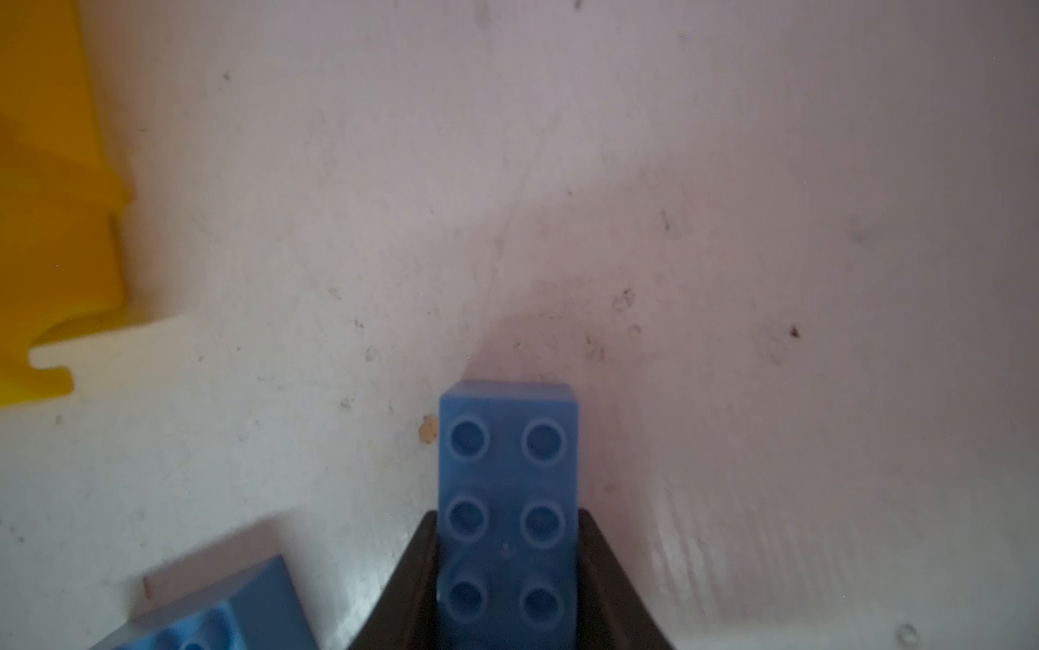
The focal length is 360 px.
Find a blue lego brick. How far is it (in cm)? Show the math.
Location: (506, 522)
Edges: (439, 515), (577, 516)
Span in the image = √((577 − 439)² + (516 − 515)²) = 138 px
True span ≈ 2.9 cm
Depth = focal length × true span ÷ span in the image = 360 × 2.9 ÷ 138 = 7.6 cm
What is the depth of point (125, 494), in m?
0.118
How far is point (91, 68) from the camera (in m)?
0.116
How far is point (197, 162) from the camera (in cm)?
11.1
